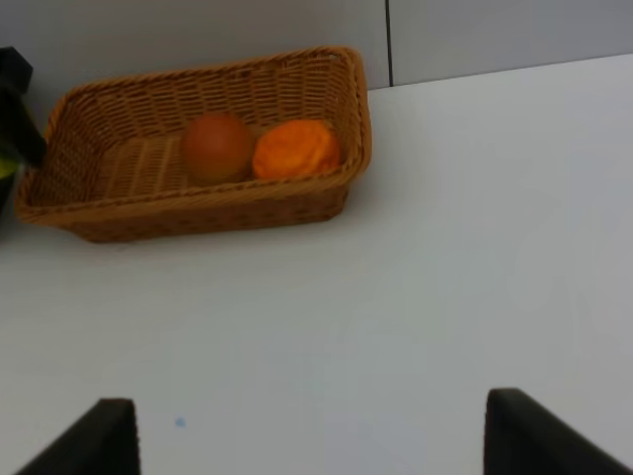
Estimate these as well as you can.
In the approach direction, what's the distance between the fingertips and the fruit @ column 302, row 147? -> About 41.2 cm.
